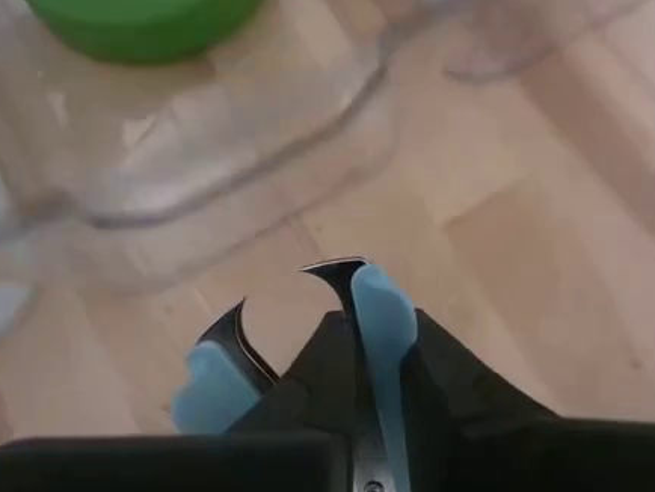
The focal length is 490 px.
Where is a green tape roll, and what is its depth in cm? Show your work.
Location: (154, 20)
Opposite edges: (41, 18), (248, 18)
Apparent span = 248 - 41 = 207 px
True span ≈ 8.4 cm
Distance from the camera = focal length * true span / apparent span = 490 * 8.4 / 207 = 19.9 cm
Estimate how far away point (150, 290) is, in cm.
19.3
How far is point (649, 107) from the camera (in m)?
0.21
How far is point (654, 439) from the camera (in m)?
0.04
